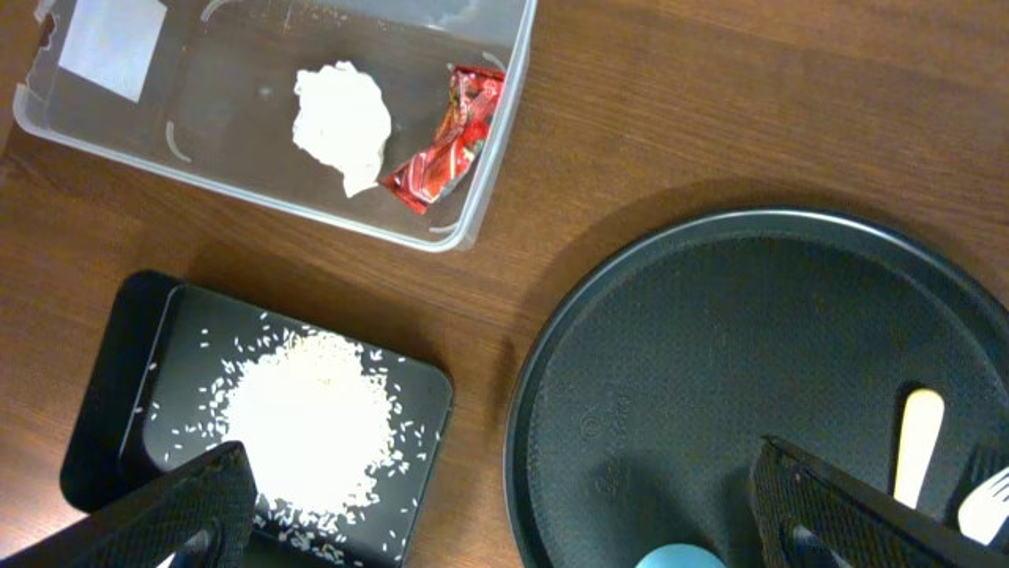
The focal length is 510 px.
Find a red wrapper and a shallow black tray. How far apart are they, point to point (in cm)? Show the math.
Red wrapper: pixel (426, 179), depth ≈ 37.6 cm
Shallow black tray: pixel (765, 322), depth ≈ 36.7 cm
Difference in the image plane ≈ 26.7 cm
Depth difference = 37.6 - 36.7 = 0.9 cm
Straight-line distance = √(difference in the image plane² + depth difference²) = √(26.7² + 0.9²) = 26.7 cm
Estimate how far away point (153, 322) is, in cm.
41.5
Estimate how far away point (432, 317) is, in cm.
39.9
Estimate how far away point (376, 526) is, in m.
0.390
